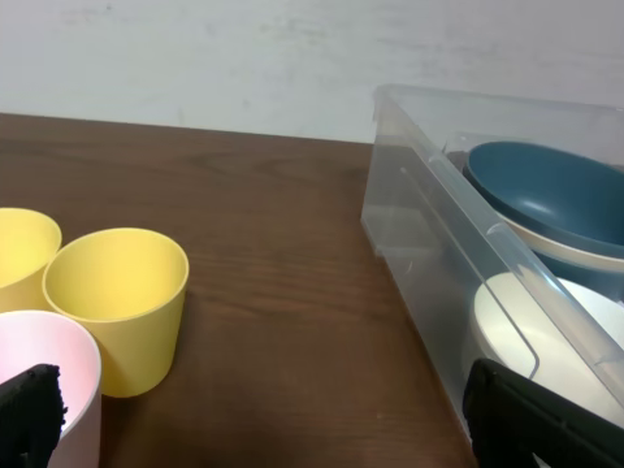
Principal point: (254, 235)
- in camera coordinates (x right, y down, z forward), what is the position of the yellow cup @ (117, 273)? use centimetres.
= (-9.0, 2.5, 27.4)
